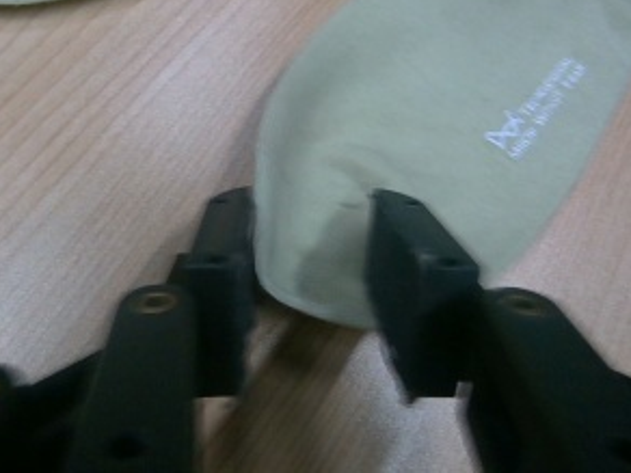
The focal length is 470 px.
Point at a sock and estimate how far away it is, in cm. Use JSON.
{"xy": [448, 93], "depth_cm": 11.9}
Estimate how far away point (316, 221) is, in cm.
10.0
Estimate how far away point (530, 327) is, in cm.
6.2
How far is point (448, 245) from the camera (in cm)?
7.5
